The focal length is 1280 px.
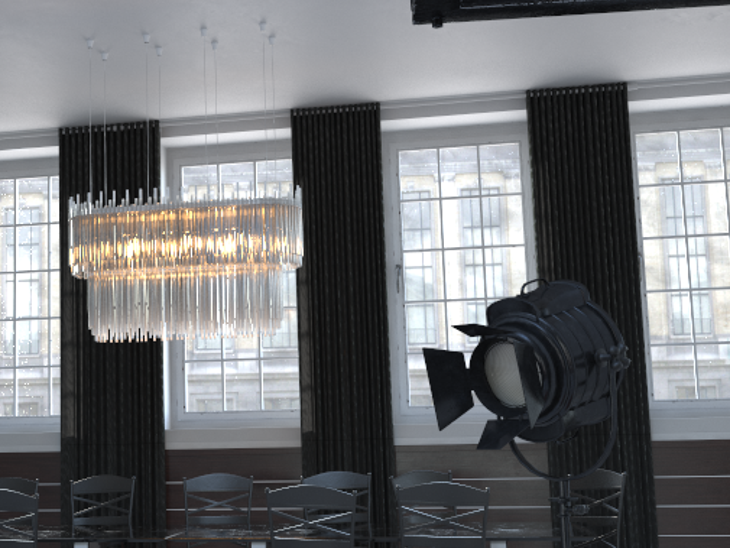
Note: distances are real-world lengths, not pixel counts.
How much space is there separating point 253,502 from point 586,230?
8.98ft

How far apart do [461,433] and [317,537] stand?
91.3 inches

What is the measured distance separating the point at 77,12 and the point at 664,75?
148 inches

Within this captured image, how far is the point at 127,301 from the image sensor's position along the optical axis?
6.86 m

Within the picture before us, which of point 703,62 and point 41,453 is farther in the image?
point 41,453

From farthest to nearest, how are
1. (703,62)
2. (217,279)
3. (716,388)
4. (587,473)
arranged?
(716,388) → (703,62) → (217,279) → (587,473)

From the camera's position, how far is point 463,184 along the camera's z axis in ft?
28.7

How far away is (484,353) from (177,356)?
581 cm

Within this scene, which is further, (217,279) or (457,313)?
(457,313)

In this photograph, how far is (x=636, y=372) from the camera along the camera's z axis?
807cm

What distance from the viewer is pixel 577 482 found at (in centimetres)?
706

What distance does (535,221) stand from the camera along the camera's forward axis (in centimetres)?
822

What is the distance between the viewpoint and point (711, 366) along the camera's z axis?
843 cm

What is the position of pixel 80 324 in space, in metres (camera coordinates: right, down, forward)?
(-1.92, 0.35, 8.53)

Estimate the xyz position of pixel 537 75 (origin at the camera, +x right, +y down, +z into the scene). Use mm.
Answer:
(1044, -1216, 7997)

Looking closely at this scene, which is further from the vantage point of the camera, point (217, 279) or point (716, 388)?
point (716, 388)

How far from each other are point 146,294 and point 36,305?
9.11ft

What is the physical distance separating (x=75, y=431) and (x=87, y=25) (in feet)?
10.1

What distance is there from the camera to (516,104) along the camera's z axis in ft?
27.6

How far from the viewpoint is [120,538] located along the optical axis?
6149mm

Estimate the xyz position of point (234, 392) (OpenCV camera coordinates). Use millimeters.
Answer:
(-897, 816, 8800)

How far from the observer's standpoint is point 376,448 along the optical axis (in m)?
8.21

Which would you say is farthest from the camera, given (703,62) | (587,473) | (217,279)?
(703,62)
